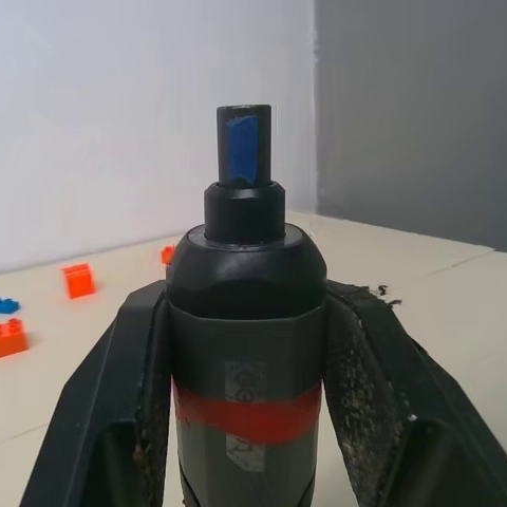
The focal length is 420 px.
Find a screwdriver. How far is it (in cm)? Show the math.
Position in the image: (245, 348)
Opposite edges: (168, 306), (325, 306)
Apparent size = 325 - 168 = 157 px
True size: about 3.1 cm
Depth = focal length * true size / apparent size = 420 * 3.1 / 157 = 8.3 cm
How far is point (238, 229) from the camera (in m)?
0.08
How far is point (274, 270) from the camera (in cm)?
7.6
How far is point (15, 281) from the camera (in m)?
0.57
